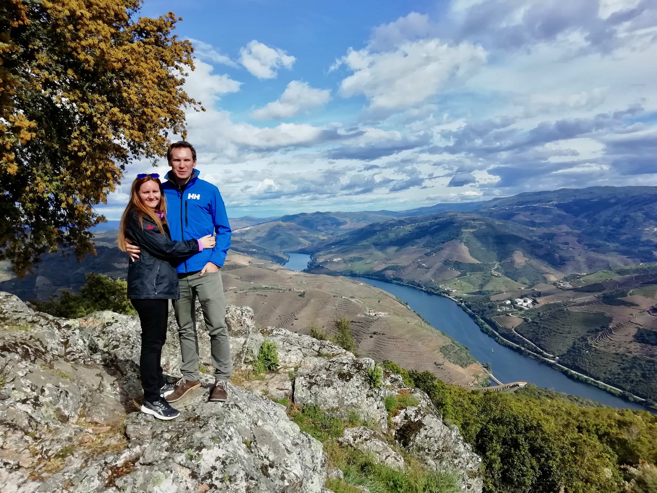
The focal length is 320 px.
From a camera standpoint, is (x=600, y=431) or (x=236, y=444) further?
(x=600, y=431)

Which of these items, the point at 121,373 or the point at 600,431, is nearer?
the point at 121,373

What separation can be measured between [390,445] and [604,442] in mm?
29698

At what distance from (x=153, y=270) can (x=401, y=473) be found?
28.2 feet

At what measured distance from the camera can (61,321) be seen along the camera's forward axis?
7.88 meters

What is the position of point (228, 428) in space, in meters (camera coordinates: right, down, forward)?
(-1.64, 2.97, 5.21)

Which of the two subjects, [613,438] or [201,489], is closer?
[201,489]

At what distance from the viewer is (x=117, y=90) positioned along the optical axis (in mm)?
11727

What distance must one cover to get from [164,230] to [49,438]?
3334 mm

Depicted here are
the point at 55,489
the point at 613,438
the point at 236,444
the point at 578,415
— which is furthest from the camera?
the point at 578,415

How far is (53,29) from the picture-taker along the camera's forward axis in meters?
10.5

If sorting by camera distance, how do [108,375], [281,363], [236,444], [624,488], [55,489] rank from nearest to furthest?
[55,489] → [236,444] → [108,375] → [281,363] → [624,488]

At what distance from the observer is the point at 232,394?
6.12 m

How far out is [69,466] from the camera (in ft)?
13.8

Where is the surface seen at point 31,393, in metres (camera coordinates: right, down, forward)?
(-4.65, 2.29, 5.00)

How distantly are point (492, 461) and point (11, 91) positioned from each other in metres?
32.6

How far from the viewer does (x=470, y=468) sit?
1337 cm

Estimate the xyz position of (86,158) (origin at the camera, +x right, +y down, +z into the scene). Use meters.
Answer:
(-8.72, -3.17, 11.49)

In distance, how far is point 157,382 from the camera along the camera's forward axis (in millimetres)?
5191

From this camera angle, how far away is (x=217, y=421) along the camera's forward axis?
5188 millimetres

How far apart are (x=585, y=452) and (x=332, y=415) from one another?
2479cm

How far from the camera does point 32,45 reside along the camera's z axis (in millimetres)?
10242

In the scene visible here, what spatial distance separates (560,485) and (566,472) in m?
1.02
